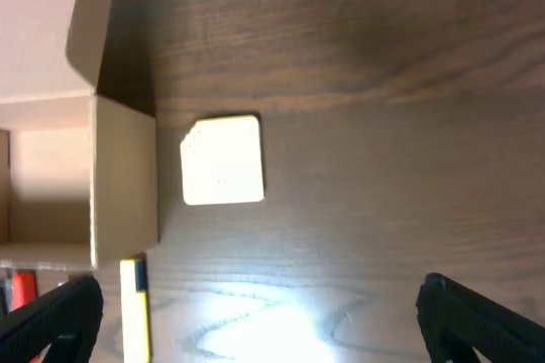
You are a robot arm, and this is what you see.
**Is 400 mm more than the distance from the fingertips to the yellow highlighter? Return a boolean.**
True

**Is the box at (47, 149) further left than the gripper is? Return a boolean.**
True

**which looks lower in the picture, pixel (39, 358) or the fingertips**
Pixel (39, 358).

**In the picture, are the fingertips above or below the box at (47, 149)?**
Below.

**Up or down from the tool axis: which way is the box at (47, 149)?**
Down.

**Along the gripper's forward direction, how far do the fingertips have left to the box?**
Roughly 274 mm.

